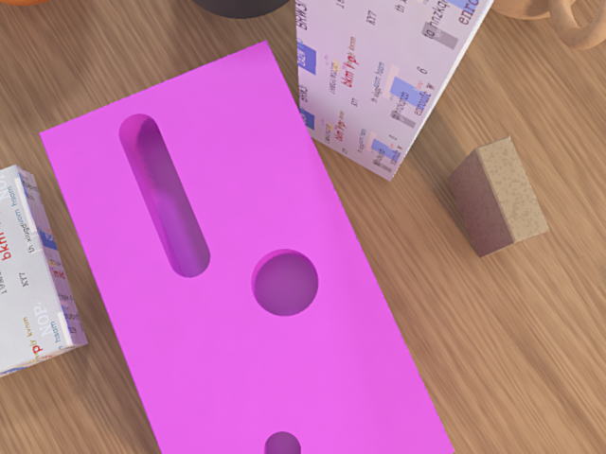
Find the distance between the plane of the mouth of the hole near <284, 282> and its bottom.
2.1 cm
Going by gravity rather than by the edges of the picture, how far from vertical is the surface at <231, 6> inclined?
4 degrees
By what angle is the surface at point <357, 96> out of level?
90 degrees
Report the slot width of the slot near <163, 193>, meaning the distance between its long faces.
1.7 cm
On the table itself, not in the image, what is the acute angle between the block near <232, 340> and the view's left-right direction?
66 degrees
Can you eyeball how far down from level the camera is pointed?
81 degrees
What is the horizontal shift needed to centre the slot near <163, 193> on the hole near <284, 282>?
6.2 cm
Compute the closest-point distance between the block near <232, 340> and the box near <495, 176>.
6.0 cm
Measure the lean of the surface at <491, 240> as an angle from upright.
0 degrees
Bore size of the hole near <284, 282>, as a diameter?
2.7 cm
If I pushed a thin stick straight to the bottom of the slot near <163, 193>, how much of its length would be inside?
2.5 cm
